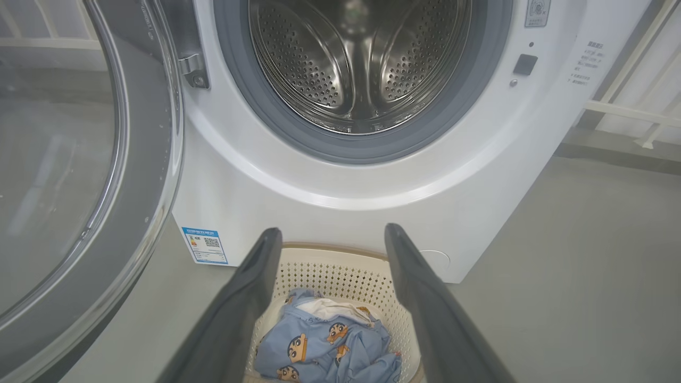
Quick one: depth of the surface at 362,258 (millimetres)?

Close to 461 millimetres.

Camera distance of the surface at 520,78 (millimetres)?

306 millimetres, roughly.

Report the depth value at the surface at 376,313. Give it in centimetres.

That's 49.9 centimetres.

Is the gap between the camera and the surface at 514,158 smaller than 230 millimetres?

No.

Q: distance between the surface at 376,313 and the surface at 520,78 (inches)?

It comes to 17.3 inches.

